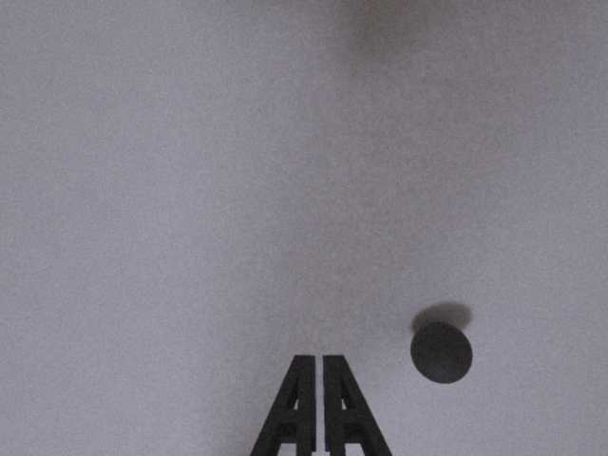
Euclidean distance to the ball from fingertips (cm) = 17.5
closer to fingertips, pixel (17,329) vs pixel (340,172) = pixel (340,172)
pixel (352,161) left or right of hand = right
